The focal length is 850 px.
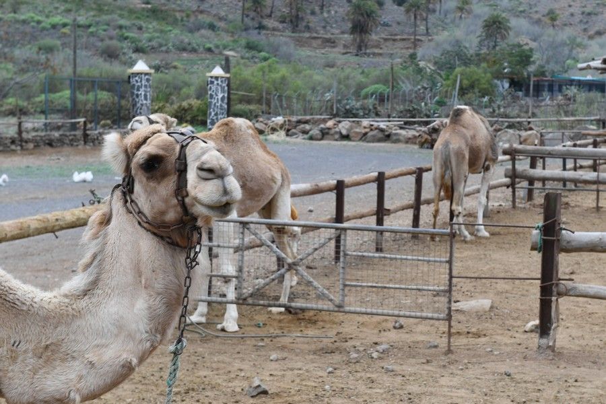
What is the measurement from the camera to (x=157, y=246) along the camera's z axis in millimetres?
3061

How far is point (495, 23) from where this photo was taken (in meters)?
59.2

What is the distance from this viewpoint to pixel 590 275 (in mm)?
9742

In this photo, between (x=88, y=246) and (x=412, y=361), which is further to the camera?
(x=412, y=361)

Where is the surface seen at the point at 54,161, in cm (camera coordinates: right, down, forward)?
(-661, -108, 2262)

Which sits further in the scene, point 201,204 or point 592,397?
point 592,397

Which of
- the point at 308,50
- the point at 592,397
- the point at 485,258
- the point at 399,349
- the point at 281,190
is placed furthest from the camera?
the point at 308,50

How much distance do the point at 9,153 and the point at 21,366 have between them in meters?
22.6

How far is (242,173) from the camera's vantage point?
7.63 metres

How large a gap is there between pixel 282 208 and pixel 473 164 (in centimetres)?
561

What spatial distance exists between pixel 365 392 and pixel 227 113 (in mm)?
17764

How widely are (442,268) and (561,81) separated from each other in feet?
127

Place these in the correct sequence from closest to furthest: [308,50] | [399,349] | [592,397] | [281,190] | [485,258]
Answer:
1. [592,397]
2. [399,349]
3. [281,190]
4. [485,258]
5. [308,50]

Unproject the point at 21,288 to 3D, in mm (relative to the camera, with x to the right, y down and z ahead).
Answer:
(-1015, 312, 3064)

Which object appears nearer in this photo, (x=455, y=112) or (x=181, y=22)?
(x=455, y=112)

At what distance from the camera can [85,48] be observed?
55.0m

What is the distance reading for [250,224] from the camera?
23.7 ft

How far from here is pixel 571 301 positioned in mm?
8438

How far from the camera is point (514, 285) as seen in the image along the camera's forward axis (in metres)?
9.30

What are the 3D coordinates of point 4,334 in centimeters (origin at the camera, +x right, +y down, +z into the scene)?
(-103, 46, 295)

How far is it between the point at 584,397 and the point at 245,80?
36.2 metres

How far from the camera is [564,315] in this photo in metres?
7.90

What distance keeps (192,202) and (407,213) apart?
11748 mm
